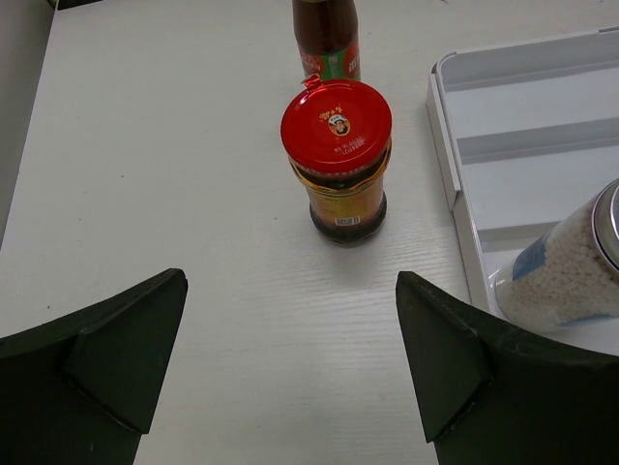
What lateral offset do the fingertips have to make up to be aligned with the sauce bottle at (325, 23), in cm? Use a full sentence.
Laterally, the sauce bottle at (325, 23) lies away from the gripper tips by 2.1cm right.
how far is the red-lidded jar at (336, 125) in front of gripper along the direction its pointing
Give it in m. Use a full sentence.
To be level with the red-lidded jar at (336, 125), the gripper must still advance 0.107m.
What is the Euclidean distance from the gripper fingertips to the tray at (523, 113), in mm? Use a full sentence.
The gap between the jaw tips and the tray at (523, 113) is about 309mm.
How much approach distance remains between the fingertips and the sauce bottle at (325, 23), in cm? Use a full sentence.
The axial distance from the jaws to the sauce bottle at (325, 23) is 22.5cm.
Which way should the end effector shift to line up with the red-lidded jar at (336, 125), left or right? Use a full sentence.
From the hand's current position, the red-lidded jar at (336, 125) is to the right.
